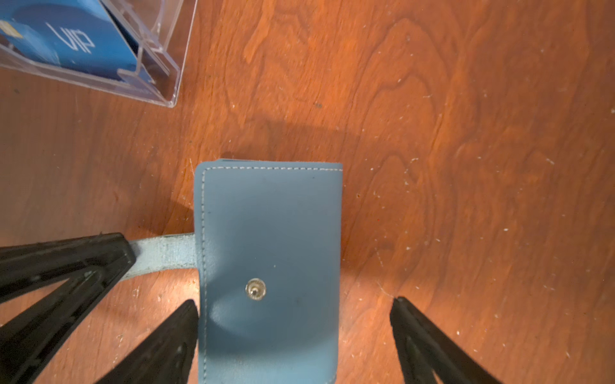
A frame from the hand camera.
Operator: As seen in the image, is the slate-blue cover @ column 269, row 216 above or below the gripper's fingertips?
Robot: Above.
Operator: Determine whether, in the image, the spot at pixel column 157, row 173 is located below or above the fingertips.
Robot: Above.
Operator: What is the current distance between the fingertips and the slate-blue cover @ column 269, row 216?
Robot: 4.2 cm.
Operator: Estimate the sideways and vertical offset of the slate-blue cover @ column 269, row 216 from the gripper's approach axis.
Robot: Left 0.9 cm and up 4.0 cm.
